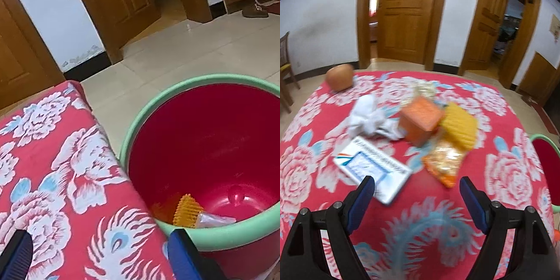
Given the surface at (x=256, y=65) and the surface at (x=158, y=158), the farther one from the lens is the surface at (x=256, y=65).
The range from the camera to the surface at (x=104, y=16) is 1.72 meters.
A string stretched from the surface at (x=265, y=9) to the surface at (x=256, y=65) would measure 0.98 meters.
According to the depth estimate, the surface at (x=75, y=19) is 1.61 meters from the camera.
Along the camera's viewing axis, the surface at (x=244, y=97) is 0.35 meters out.
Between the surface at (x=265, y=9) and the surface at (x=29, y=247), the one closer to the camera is the surface at (x=29, y=247).
